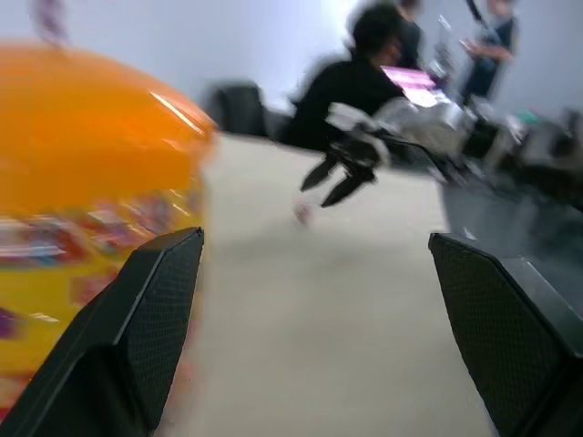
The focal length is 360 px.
Question: what depth is the point at (179,344) at
[A] 35.5 centimetres
[B] 7.9 centimetres
[C] 16.8 centimetres
Answer: [B]

Question: What depth would a depth sensor at the camera report for the point at (34,309)?
[A] 7.3 centimetres
[B] 13.4 centimetres
Answer: [B]

Question: Guess how far the point at (166,316) is from the lens.
[A] 12.0 centimetres
[B] 7.3 centimetres
Answer: [B]

Question: Which of the point at (577,184) and the point at (143,345) is at the front, depth-wise?
[A] the point at (577,184)
[B] the point at (143,345)
Answer: [B]

